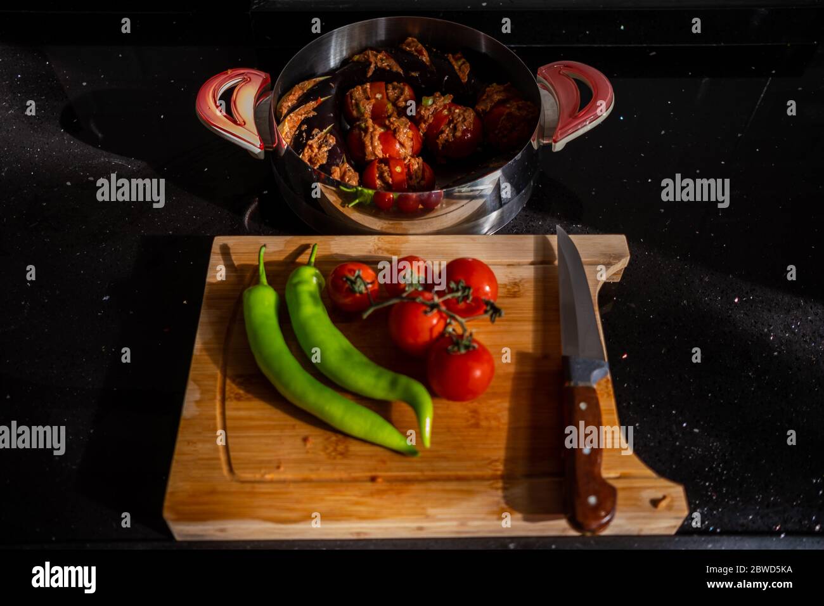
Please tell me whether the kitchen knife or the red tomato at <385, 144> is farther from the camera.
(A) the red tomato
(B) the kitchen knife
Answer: (A) the red tomato
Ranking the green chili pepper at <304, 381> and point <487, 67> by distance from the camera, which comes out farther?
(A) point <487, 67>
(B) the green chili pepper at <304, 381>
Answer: (A) point <487, 67>
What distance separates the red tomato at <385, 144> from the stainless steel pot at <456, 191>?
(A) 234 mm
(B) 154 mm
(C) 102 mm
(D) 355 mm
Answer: (C) 102 mm
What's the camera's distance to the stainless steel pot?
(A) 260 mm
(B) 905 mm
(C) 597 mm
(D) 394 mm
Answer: (B) 905 mm
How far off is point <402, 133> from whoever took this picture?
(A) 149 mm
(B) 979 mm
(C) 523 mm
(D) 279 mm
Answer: (B) 979 mm
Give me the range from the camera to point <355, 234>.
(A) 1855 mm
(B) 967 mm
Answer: (B) 967 mm
